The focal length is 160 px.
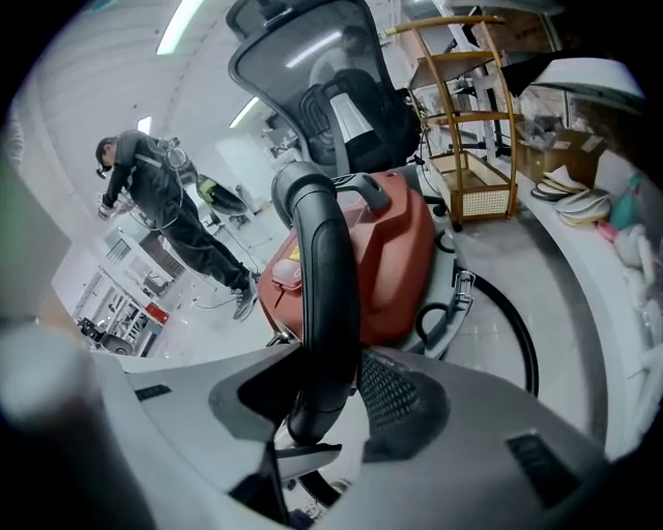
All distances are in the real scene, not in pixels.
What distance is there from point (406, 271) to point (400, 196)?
8.7 centimetres

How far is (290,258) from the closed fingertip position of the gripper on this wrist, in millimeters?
109

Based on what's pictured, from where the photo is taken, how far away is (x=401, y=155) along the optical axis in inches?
17.80

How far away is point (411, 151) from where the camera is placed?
1.515 feet

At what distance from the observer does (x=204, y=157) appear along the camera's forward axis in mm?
2895

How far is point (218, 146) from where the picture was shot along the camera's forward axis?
2.985 m

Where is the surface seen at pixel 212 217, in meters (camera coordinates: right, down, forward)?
(-3.763, -1.660, 4.289)

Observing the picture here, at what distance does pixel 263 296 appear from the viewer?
0.175 metres

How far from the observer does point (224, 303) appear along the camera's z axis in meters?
1.247

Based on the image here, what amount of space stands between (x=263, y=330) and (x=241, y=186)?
14.097 ft

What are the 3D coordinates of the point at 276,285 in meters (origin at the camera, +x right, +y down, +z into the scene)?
(-0.058, 0.018, 0.166)

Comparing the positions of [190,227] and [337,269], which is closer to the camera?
[337,269]

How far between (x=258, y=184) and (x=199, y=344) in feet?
13.917

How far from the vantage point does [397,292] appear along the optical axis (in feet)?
0.402

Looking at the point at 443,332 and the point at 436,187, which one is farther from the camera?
the point at 436,187

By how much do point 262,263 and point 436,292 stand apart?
1.458 metres

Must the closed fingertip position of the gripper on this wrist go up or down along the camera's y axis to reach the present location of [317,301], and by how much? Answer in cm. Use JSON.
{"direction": "up", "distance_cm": 3.3}

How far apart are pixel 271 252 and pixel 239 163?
3859 millimetres

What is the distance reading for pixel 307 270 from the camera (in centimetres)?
10.0

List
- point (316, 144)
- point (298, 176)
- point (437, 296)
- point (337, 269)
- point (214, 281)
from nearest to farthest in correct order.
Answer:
point (337, 269)
point (298, 176)
point (437, 296)
point (316, 144)
point (214, 281)

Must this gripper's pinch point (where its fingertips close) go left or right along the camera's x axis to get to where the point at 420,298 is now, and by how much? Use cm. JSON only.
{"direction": "right", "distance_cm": 9.8}

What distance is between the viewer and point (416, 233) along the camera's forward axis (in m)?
0.137

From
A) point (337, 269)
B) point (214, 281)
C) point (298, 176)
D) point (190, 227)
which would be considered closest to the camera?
point (337, 269)

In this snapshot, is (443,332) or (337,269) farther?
(443,332)

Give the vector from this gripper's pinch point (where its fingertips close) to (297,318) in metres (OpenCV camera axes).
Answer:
(-0.022, -0.007, 0.034)

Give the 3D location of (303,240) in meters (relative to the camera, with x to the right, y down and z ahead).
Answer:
(-0.017, -0.019, 0.103)

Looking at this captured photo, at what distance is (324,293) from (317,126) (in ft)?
2.137
